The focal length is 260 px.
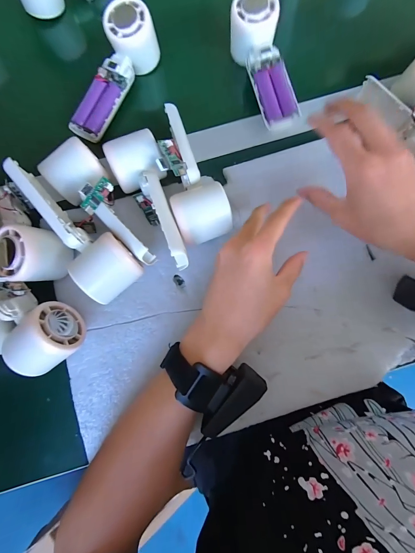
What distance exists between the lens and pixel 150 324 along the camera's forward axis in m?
0.29

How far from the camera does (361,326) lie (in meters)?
0.29

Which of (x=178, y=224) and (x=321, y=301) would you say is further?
(x=321, y=301)

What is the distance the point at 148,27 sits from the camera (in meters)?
0.31

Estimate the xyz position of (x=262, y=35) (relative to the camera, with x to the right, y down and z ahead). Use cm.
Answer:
(6.6, -29.2, 31.8)

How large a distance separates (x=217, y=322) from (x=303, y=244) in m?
0.14

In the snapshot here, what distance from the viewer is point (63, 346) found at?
251 millimetres

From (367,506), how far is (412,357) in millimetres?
153

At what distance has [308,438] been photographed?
0.900 ft

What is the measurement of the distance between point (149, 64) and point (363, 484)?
20.13 inches

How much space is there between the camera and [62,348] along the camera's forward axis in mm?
250

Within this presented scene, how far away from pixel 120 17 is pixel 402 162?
1.141ft

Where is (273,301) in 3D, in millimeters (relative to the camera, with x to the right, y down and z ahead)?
(57, 22, 231)

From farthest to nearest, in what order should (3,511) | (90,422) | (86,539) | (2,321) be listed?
(3,511)
(90,422)
(2,321)
(86,539)

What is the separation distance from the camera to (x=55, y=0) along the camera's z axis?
357 millimetres

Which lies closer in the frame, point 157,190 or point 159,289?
point 157,190

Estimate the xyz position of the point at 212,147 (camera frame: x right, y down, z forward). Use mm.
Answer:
(6, -166, 338)

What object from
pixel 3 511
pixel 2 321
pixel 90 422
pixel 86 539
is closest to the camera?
pixel 86 539

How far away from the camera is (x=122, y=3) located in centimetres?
30.3

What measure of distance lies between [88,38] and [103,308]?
44.6cm

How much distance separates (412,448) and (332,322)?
4.64 inches

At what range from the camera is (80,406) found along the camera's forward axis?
277 millimetres
